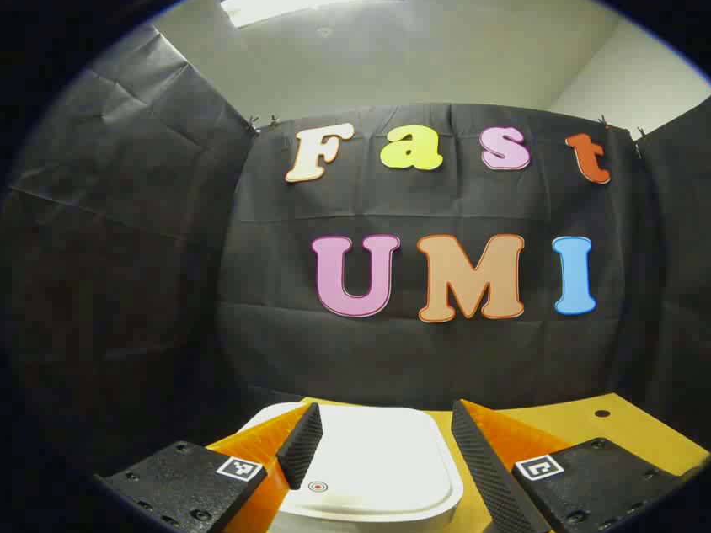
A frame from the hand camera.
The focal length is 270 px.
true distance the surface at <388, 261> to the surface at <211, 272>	70.1 cm
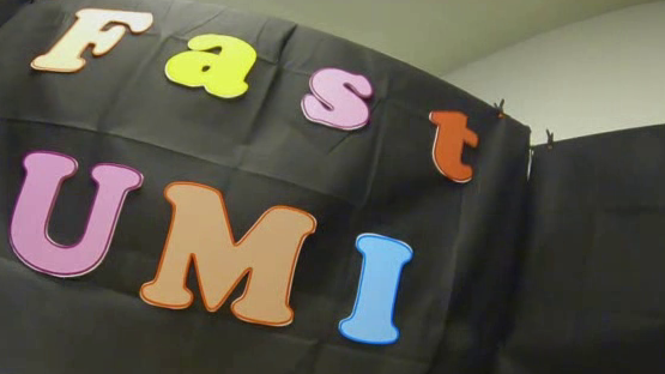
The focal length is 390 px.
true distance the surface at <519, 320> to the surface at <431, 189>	48.7 cm
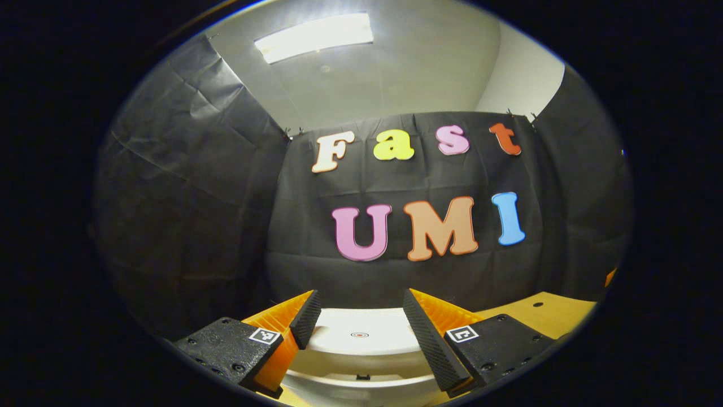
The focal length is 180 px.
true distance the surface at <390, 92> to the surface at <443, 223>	178.7 cm
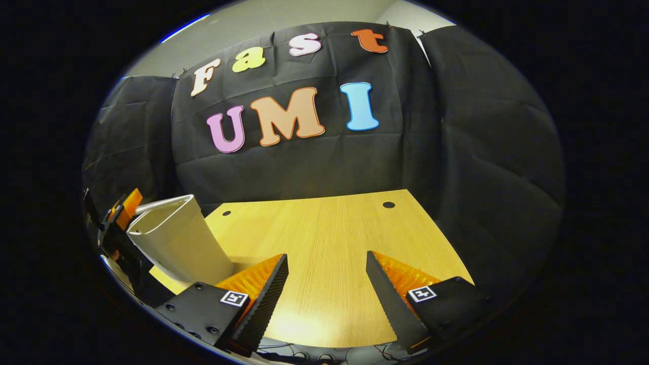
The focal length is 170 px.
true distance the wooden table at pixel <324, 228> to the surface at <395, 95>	82.5 cm
